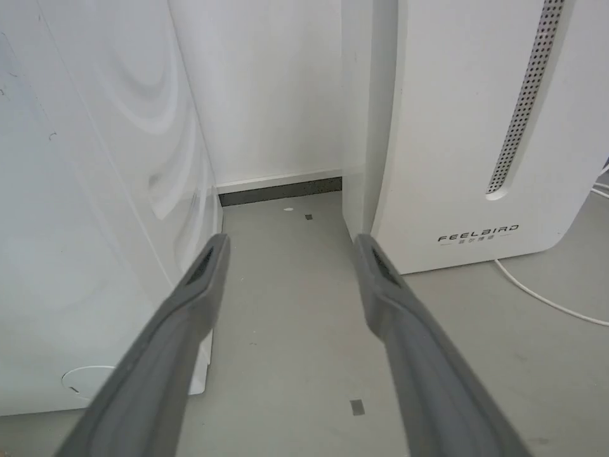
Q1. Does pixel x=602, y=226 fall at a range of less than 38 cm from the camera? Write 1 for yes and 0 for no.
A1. 0

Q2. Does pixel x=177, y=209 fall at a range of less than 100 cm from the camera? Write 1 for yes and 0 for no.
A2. 1

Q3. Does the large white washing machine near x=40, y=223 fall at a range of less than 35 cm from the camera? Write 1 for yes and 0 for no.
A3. 1

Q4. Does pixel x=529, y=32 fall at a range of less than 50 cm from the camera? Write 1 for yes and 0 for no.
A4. 1

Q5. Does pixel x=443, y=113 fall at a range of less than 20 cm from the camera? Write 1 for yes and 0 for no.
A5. 0

